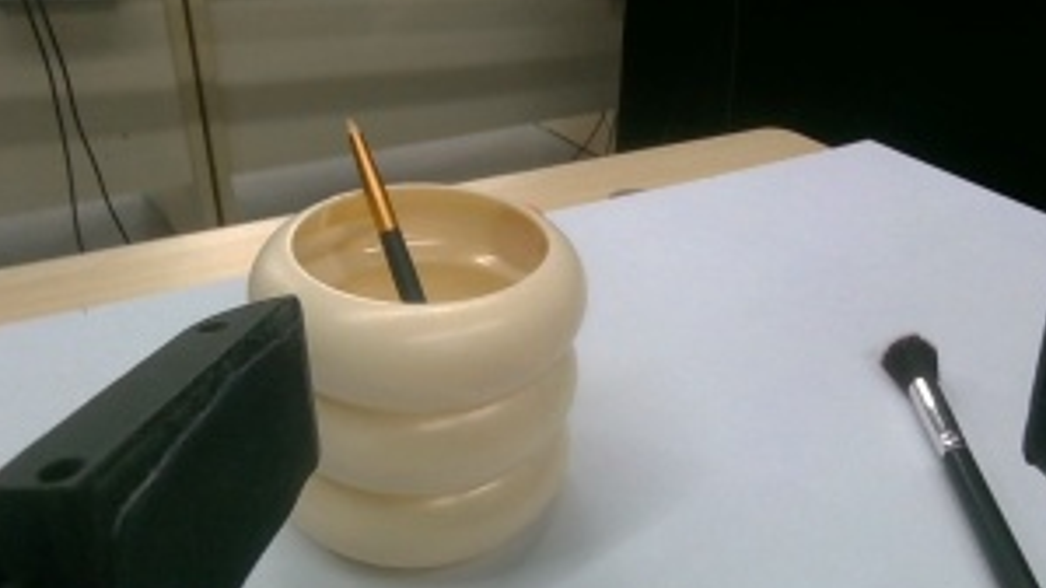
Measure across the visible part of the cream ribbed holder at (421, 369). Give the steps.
Actual span ≈ 12.7 cm
Edge pixels: (397, 187), (471, 558)
Apparent span = sqrt((471 - 397)^2 + (558 - 187)^2) = 378 px
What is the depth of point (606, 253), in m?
0.448
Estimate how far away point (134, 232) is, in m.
1.380
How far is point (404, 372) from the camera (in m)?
0.203
